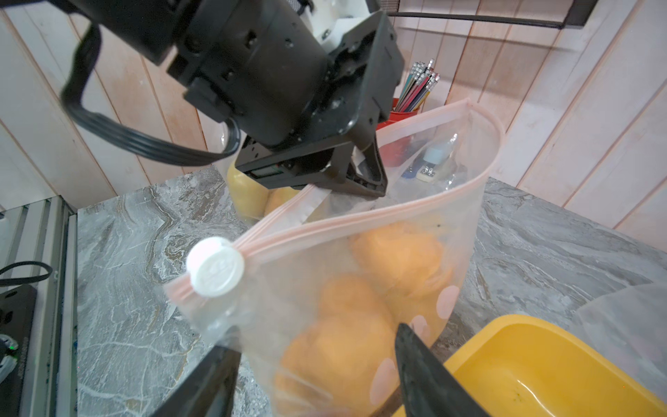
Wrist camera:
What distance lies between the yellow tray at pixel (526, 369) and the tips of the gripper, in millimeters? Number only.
249
